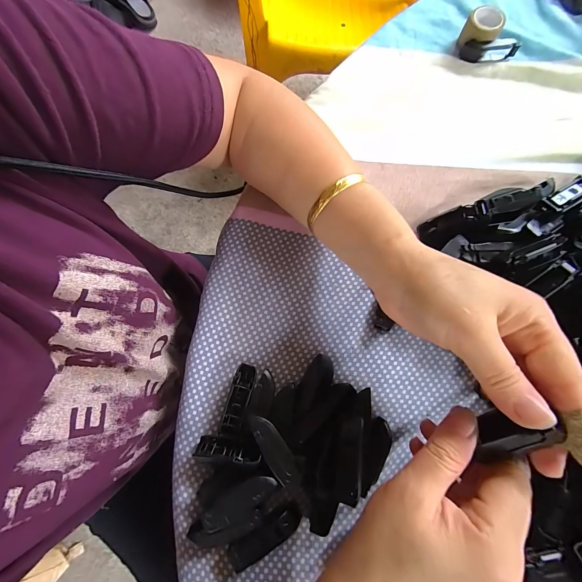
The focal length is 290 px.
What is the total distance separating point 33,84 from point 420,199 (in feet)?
0.908

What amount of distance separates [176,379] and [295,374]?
0.136 m

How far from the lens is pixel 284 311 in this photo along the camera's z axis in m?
0.257

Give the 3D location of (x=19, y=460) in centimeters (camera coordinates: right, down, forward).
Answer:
(-15.3, 9.5, 16.6)

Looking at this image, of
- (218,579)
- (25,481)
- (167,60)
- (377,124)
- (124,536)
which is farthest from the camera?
(124,536)

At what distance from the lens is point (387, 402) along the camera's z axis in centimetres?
24.2

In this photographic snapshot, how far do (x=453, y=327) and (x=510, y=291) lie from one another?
0.115ft

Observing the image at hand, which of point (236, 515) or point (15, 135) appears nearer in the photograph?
point (15, 135)

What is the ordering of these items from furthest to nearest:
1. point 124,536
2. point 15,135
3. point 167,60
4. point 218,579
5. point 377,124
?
point 124,536
point 377,124
point 218,579
point 167,60
point 15,135

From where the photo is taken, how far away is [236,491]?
0.659 ft

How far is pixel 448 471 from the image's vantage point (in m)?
0.151

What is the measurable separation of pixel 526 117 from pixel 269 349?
0.344m

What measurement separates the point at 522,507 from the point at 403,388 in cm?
10.6

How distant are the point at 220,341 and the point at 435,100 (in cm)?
32.5

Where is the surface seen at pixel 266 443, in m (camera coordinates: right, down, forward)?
(-0.017, 0.107, 0.206)

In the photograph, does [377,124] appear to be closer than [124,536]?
Yes

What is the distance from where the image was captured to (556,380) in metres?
0.140

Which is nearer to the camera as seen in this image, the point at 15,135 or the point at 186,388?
the point at 15,135

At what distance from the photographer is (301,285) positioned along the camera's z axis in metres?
0.261

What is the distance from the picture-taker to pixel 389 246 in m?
0.171

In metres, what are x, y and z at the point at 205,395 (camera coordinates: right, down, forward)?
(-0.071, 0.086, 0.244)

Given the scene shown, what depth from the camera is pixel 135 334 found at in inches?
9.05

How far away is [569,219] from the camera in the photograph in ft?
0.770
